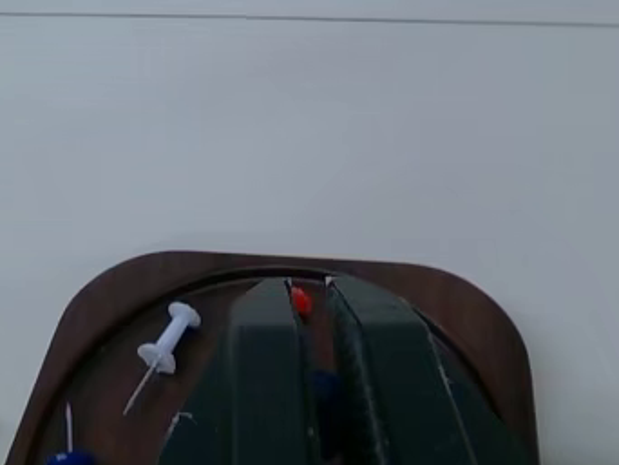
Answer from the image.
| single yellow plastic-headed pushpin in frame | no |
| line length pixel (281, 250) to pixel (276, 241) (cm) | 0.3 |
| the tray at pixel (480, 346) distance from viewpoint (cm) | 13.5 |
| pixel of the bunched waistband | bunched waistband not found |
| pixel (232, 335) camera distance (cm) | 7.6 |
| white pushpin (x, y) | (167, 342) |
